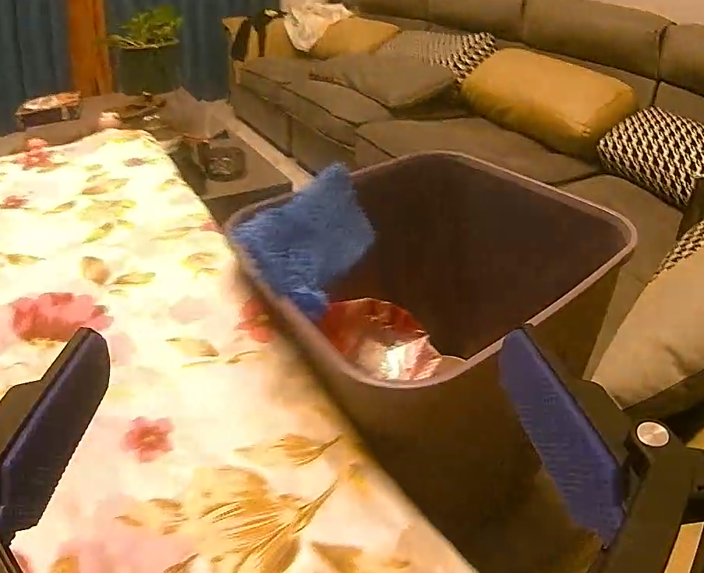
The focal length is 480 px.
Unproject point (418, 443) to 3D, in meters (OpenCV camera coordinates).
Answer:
(0.034, 0.079, 0.234)

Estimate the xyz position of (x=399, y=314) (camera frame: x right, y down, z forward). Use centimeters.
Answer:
(3.6, 2.1, 36.8)

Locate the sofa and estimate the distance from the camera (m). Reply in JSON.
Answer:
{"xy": [598, 33], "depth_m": 1.412}

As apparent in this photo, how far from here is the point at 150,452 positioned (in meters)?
0.231

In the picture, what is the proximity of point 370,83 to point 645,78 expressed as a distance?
107.0 centimetres

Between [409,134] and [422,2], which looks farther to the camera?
[422,2]

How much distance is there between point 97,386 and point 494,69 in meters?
1.829

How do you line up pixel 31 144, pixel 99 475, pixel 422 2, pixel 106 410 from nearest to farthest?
pixel 99 475
pixel 106 410
pixel 31 144
pixel 422 2

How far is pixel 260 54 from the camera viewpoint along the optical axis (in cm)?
249.4

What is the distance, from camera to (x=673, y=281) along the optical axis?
1.749 ft

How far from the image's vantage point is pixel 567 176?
127.6cm

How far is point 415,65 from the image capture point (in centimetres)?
180.0

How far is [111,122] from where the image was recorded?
1.225 m

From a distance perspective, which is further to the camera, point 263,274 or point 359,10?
point 359,10

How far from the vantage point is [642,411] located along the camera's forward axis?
0.446m

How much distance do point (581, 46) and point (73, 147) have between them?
170.9 cm

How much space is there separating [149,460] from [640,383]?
0.468 metres

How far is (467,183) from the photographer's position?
42.1 cm
